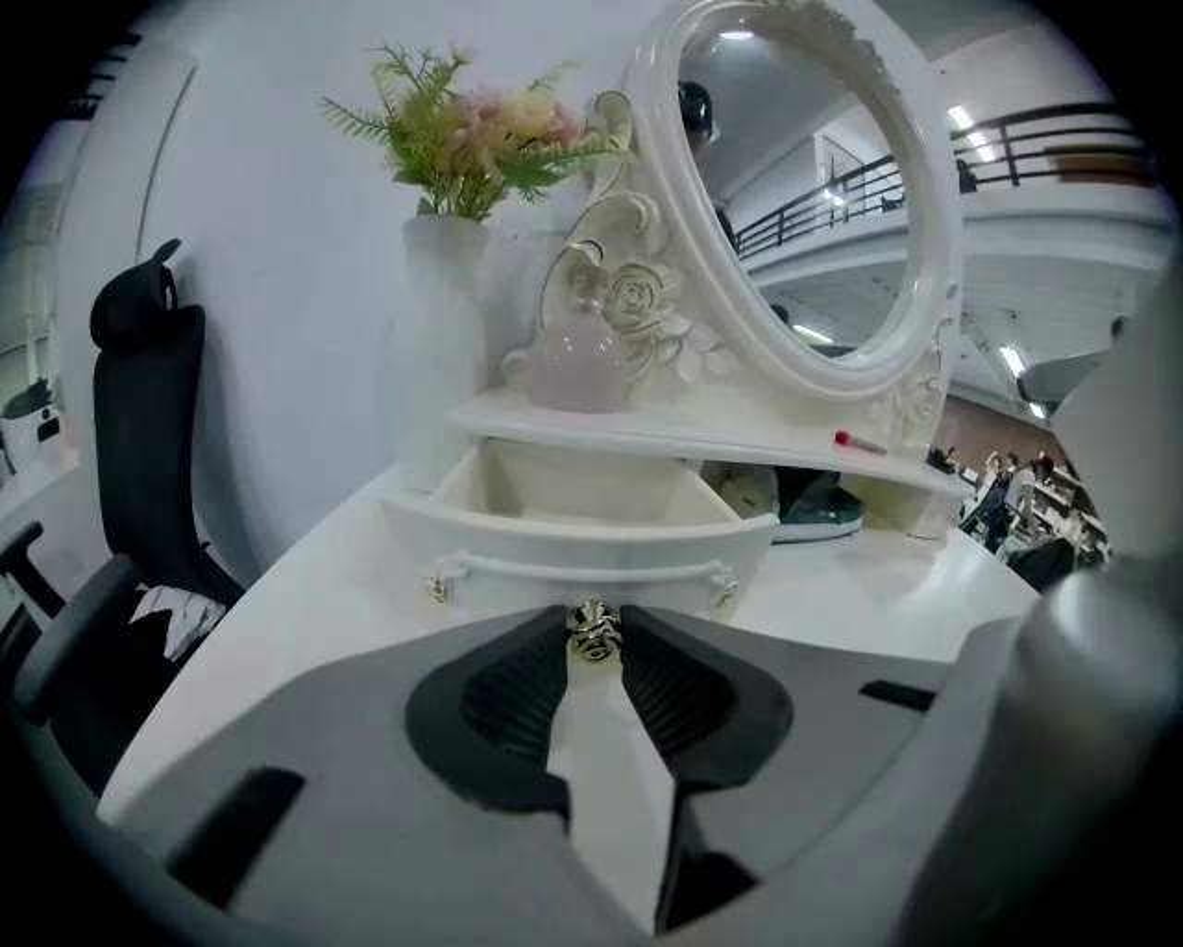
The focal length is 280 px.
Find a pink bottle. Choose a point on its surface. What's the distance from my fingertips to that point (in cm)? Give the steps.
Where the fingertips would meet: pixel (610, 599), depth ≈ 11.0 cm
Pink bottle: pixel (577, 356), depth ≈ 19.0 cm
Ahead = object depth - fingertip depth = 19.0 - 11.0 = 8.0 cm
Right of the fingertips ≈ -1.8 cm
Down from the fingertips ≈ -13.6 cm
Total distance = sqrt(ahead^2 + right^2 + down^2) = sqrt(8.0^2 + (-1.8)^2 + (-13.6)^2) = 15.9 cm
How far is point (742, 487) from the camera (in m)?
0.263
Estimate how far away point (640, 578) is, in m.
0.109
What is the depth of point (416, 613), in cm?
13.4
